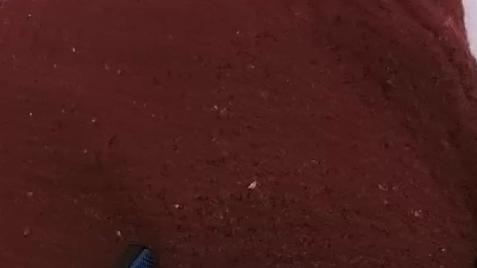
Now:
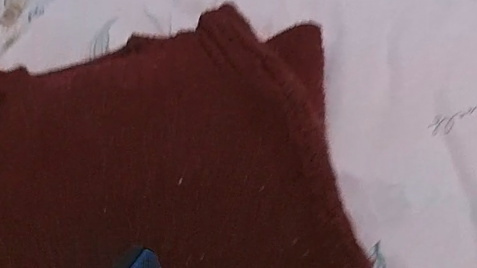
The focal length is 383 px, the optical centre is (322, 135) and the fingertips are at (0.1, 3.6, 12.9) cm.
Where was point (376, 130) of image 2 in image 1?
out of view
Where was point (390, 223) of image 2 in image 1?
out of view
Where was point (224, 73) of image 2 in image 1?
out of view
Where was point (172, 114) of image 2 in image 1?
[222, 47]
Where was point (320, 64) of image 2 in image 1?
[459, 4]
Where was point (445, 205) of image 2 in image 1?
out of view
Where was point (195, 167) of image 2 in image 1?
[274, 137]
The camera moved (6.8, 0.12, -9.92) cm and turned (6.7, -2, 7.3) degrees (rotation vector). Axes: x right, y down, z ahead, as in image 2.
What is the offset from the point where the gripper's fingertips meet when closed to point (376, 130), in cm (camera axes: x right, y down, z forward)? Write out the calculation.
In image 1: out of view, so can't triangulate
Estimated depth: about 25.8 cm
Right of the camera = (x - centre x) * depth / focal length = (376 - 322) * 25.8 / 383 = 3.6 cm
Down from the camera = (y - centre y) * depth / focal length = (130 - 135) * 25.8 / 383 = -0.3 cm
Offset = (right, down, depth) - fingertips = (3.6, -0.3, 25.8) - (0.1, 3.6, 12.9) = (3.5, -3.9, 12.9) cm
Between the fingers? no
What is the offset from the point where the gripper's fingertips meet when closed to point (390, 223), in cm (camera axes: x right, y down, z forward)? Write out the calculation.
In image 1: out of view, so can't triangulate
Estimated depth: about 21.8 cm
Right of the camera: about 4.0 cm
Down from the camera: about 5.2 cm
Offset = (right, down, depth) - fingertips = (4.0, 5.2, 21.8) - (0.1, 3.6, 12.9) = (3.9, 1.6, 8.9) cm
Between the fingers? no
